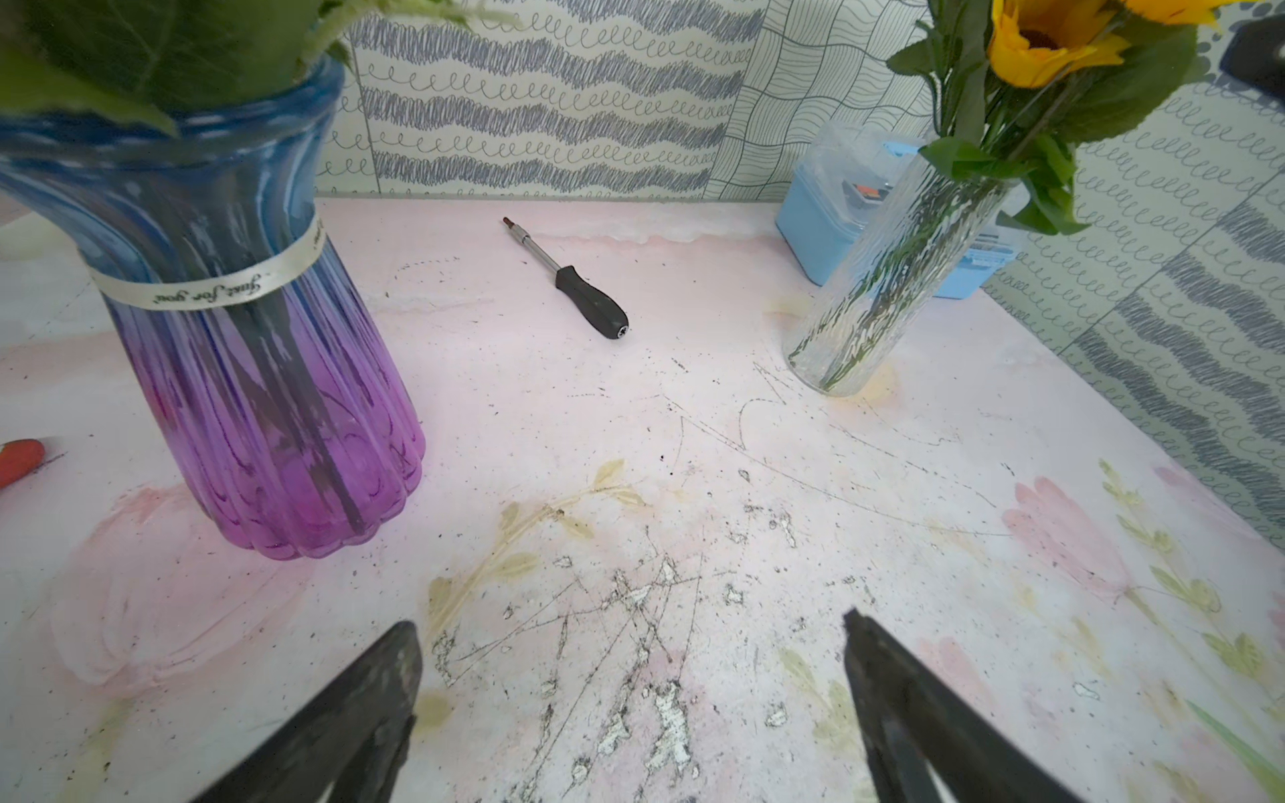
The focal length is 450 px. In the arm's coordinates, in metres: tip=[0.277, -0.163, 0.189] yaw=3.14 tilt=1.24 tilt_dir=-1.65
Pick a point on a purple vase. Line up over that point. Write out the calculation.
Purple vase: pixel (274, 391)
Going straight down, the gripper lands at: (557, 761)
Gap right in the image ≈ -0.129 m
Gap up in the image ≈ 0.090 m
Image right, in the arm's axes = (cos(yaw), sin(yaw)) = (cos(3.14), sin(3.14)) = (-1.000, 0.002)
Image up, in the arm's axes = (-sin(yaw), cos(yaw)) = (-0.002, -1.000)
Move = gap right × image right + gap up × image up = -0.129 × (-1.000, 0.002) + 0.090 × (-0.002, -1.000) = (0.129, -0.090) m
New position = tip + move = (0.277, -0.163) + (0.129, -0.090) = (0.406, -0.253) m
Length of the move = √(0.129² + (-0.090)²) = 0.157 m
Lined up to begin with (within 0.02 m)? 0.157 ≥ 0.02, so no
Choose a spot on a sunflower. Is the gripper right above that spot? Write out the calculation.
Sunflower: pixel (1046, 43)
Going straight down, the gripper lands at: (557, 761)
Gap right in the image ≈ 0.207 m
Gap up in the image ≈ 0.261 m
Image right, in the arm's axes = (cos(yaw), sin(yaw)) = (cos(3.14), sin(3.14)) = (-1.000, 0.002)
Image up, in the arm's axes = (-sin(yaw), cos(yaw)) = (-0.002, -1.000)
Move = gap right × image right + gap up × image up = 0.207 × (-1.000, 0.002) + 0.261 × (-0.002, -1.000) = (-0.208, -0.261) m
New position = tip + move = (0.277, -0.163) + (-0.208, -0.261) = (0.069, -0.424) m
Length of the move = √((-0.208)² + (-0.261)²) = 0.334 m
Lined up (within 0.02 m)? 0.334 ≥ 0.02, so no
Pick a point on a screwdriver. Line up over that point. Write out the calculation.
Screwdriver: pixel (600, 310)
Going straight down, the gripper lands at: (557, 761)
Gap right in the image ≈ 0.002 m
Gap up in the image ≈ 0.293 m
Image right, in the arm's axes = (cos(yaw), sin(yaw)) = (cos(3.14), sin(3.14)) = (-1.000, 0.002)
Image up, in the arm's axes = (-sin(yaw), cos(yaw)) = (-0.002, -1.000)
Move = gap right × image right + gap up × image up = 0.002 × (-1.000, 0.002) + 0.293 × (-0.002, -1.000) = (-0.003, -0.293) m
New position = tip + move = (0.277, -0.163) + (-0.003, -0.293) = (0.274, -0.456) m
Length of the move = √((-0.003)² + (-0.293)²) = 0.293 m
Lined up to begin with (within 0.02 m)? 0.293 ≥ 0.02, so no
